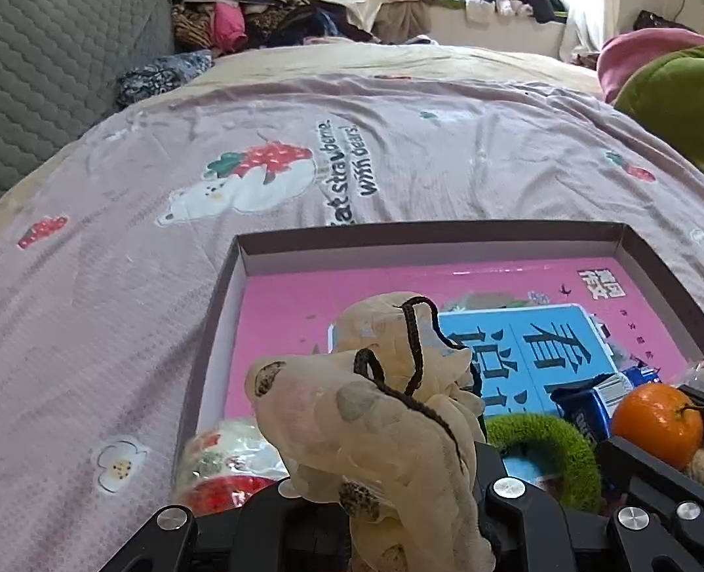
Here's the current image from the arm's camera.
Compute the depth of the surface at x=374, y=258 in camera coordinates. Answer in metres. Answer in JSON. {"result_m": 0.28}
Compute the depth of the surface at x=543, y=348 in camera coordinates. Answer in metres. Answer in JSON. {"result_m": 0.22}
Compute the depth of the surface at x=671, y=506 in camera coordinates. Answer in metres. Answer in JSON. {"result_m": 0.08}
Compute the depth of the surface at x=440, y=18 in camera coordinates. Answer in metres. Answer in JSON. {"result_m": 2.12}
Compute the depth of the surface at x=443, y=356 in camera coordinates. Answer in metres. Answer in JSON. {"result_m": 0.10}
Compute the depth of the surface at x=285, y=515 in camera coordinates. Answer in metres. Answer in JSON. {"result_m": 0.07}
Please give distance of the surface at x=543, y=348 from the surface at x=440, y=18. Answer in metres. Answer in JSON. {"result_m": 2.61}
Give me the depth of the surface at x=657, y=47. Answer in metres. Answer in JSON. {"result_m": 0.48}
